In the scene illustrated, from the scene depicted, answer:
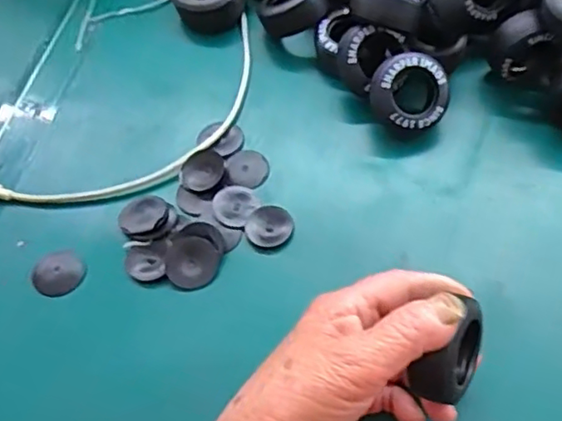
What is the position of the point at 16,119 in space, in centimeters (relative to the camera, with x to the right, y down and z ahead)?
(-16.3, -5.7, 42.0)

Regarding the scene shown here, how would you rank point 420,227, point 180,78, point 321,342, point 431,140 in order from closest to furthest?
point 321,342 < point 420,227 < point 431,140 < point 180,78

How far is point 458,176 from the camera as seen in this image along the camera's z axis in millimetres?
374

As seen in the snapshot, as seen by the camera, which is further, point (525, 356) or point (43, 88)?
point (43, 88)

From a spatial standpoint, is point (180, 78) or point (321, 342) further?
point (180, 78)

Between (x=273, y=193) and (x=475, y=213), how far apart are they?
4.88 inches

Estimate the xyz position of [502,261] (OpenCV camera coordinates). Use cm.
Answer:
(12.9, 3.0, 34.1)

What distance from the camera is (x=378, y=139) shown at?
0.40m

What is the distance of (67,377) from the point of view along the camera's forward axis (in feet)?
1.15

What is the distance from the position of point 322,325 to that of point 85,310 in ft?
0.51

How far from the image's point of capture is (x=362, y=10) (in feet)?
1.27

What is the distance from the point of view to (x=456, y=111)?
0.41 m

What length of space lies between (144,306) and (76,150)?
116mm

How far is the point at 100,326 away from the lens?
35.2 centimetres

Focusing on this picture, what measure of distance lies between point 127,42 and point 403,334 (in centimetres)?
31.6

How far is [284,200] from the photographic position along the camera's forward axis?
1.234 ft

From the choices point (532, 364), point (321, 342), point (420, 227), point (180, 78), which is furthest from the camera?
point (180, 78)

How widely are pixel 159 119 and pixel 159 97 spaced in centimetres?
2.2

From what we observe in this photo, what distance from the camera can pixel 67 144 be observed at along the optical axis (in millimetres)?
406

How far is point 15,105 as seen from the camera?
1.407 feet

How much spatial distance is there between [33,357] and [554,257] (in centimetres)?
29.7

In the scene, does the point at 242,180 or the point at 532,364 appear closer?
the point at 532,364

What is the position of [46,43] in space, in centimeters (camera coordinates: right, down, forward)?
(-15.6, -11.3, 45.1)
